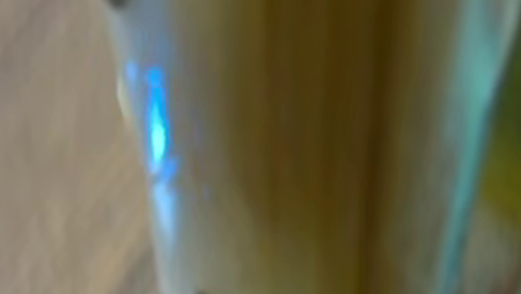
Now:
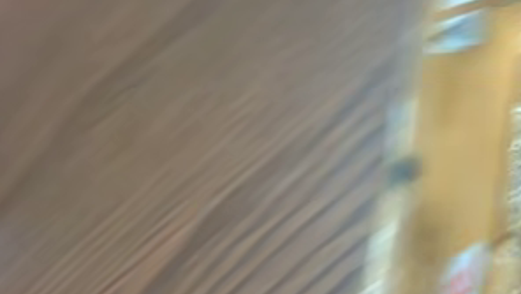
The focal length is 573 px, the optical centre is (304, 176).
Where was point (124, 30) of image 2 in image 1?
out of view
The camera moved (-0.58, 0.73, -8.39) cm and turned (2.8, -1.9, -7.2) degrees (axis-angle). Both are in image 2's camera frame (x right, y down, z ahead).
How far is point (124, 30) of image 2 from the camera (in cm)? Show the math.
In image 1: out of view, so can't triangulate
Depth ≈ 30.2 cm
